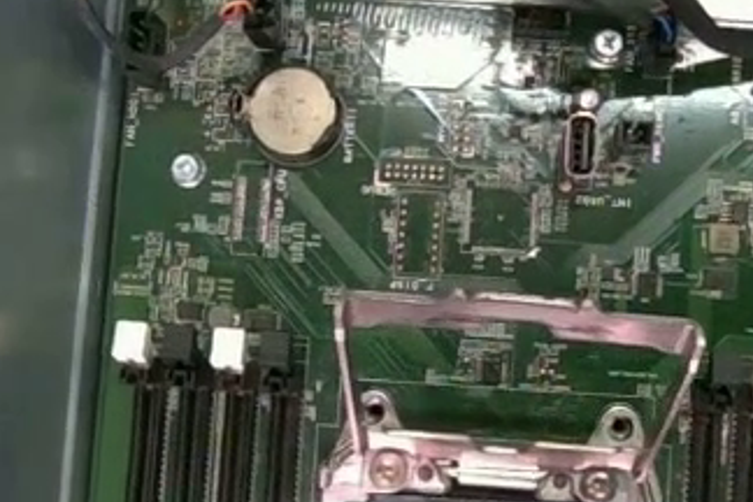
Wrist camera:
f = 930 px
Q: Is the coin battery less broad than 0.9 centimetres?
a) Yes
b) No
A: b)
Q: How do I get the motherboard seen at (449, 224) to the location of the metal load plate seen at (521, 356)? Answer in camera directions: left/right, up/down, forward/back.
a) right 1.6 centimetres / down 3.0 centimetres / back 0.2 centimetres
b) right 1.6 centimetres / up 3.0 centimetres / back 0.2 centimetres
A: a)
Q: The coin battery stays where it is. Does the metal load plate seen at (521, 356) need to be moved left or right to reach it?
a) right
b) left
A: b)
